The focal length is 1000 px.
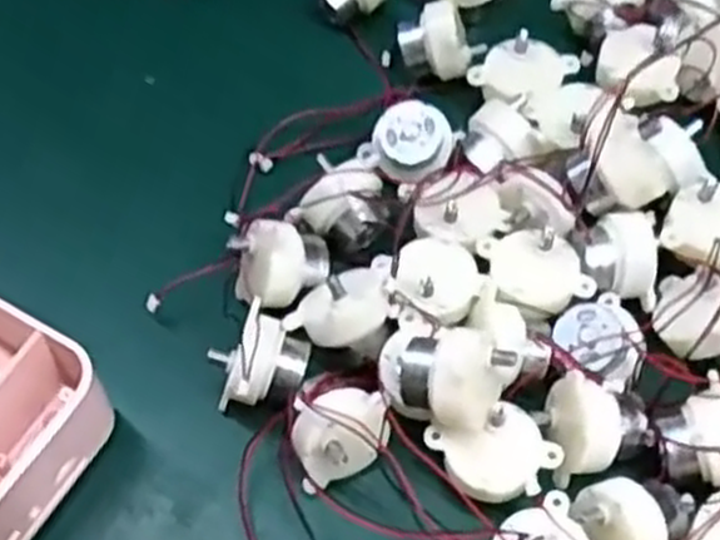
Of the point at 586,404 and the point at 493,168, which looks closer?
the point at 586,404

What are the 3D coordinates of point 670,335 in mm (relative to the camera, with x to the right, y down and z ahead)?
(108, 23, 349)

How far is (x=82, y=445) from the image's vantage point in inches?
13.45

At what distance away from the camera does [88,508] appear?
35.0 cm

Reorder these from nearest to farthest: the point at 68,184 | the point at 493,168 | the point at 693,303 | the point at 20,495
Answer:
the point at 20,495 → the point at 693,303 → the point at 493,168 → the point at 68,184

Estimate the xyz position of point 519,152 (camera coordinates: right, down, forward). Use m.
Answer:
(0.060, -0.044, 0.388)

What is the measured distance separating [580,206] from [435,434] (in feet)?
0.338

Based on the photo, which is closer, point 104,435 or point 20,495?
point 20,495

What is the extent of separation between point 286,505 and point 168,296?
96mm

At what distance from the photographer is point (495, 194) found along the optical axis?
1.255 ft

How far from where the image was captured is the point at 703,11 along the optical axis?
0.427 meters

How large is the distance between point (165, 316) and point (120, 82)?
14.5cm

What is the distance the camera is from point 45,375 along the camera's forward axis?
0.342 meters

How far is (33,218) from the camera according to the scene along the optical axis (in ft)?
1.482

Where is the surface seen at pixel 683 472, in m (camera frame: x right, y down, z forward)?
(0.107, 0.067, 0.327)

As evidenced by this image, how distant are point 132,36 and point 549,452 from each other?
0.282 m

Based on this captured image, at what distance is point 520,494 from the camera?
0.322 m

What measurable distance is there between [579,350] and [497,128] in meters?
0.098

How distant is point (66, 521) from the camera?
347 millimetres

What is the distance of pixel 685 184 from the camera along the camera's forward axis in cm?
37.8

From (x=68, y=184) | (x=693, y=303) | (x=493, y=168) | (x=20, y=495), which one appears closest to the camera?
(x=20, y=495)

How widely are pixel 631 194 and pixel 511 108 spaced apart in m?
0.062

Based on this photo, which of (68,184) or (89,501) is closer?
(89,501)
